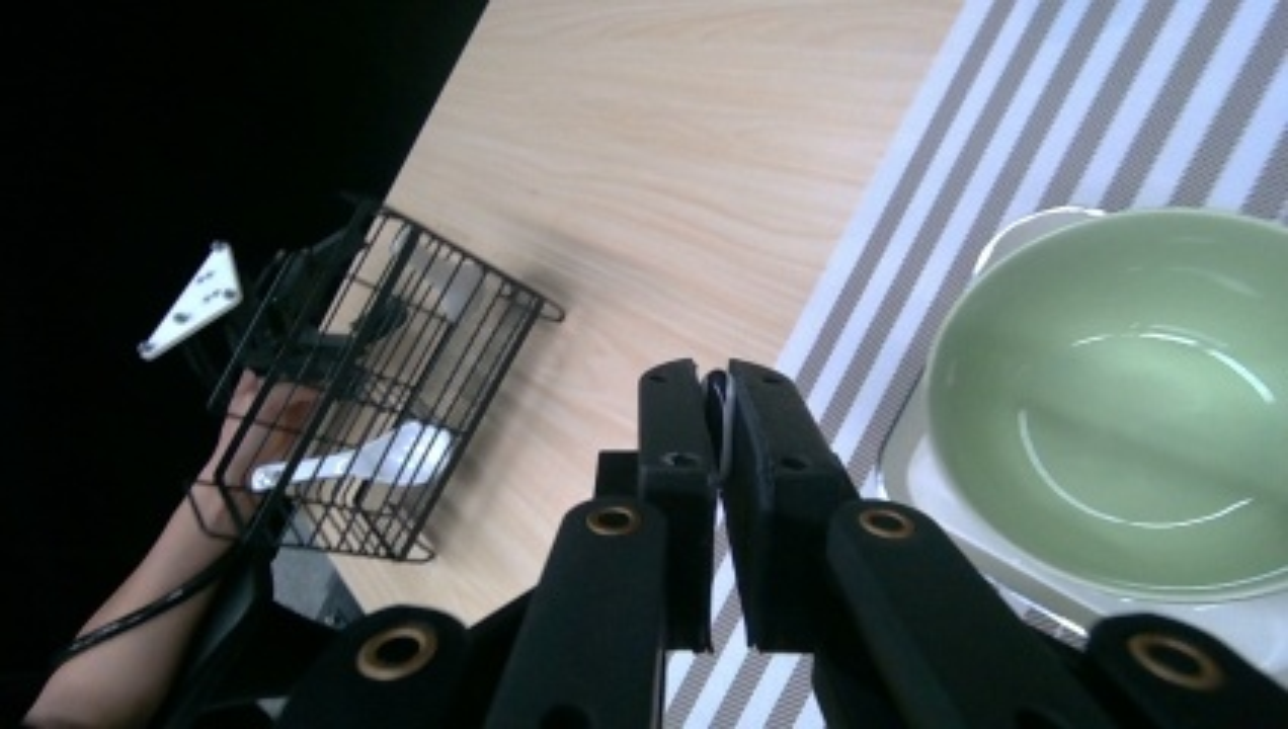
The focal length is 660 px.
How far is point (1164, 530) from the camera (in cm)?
22.7
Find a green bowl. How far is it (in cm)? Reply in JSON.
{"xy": [1125, 411], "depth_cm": 24.3}
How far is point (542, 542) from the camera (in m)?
0.409
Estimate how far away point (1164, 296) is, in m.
0.228
